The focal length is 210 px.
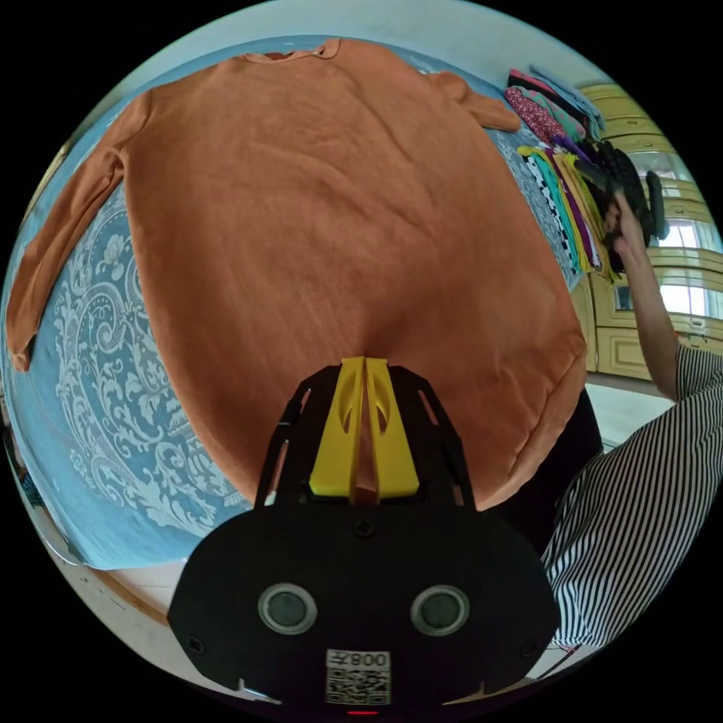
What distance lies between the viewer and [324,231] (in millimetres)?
192

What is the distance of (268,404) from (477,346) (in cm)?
26.7

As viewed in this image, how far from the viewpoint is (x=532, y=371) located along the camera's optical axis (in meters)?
0.284

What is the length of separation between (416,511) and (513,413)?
0.279m

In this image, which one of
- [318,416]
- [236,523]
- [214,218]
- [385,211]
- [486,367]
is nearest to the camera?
[236,523]

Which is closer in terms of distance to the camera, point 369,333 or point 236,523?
point 236,523

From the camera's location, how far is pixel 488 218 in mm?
253

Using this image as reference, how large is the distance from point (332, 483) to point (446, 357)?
225 mm

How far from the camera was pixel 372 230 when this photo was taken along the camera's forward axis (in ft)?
0.681

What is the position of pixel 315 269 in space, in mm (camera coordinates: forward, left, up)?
(196, 50, 101)

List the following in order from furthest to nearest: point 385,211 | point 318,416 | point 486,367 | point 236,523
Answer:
point 486,367 > point 385,211 > point 318,416 > point 236,523

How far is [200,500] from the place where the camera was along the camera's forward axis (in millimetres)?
173

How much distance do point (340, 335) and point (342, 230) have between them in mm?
115

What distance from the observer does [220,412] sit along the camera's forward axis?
6.36 inches

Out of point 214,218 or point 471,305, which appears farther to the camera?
point 471,305

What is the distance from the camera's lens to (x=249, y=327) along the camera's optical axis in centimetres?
18.1

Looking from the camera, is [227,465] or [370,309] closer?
[227,465]

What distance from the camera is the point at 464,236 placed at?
0.241 metres

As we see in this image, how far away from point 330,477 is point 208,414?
0.512 feet

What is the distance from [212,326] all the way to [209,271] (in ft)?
0.184

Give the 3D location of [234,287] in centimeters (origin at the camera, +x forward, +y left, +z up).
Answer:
(17.1, 12.5, 7.8)

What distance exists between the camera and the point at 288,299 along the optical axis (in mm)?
190

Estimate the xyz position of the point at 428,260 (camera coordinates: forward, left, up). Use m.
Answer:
(0.232, -0.078, 0.133)
